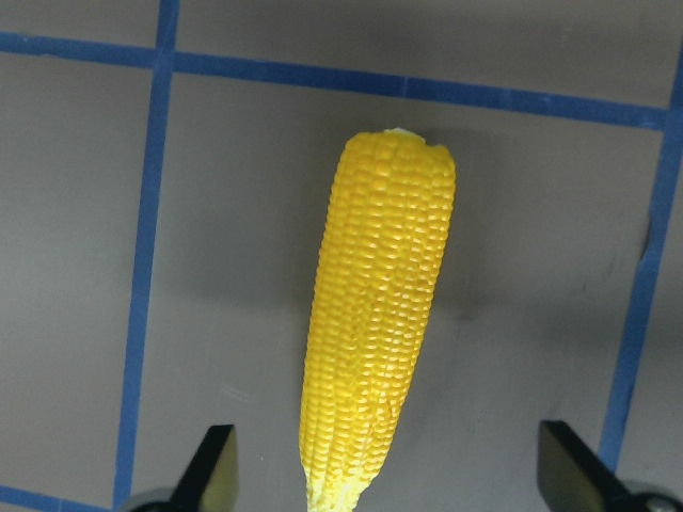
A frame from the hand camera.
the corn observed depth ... 197 mm
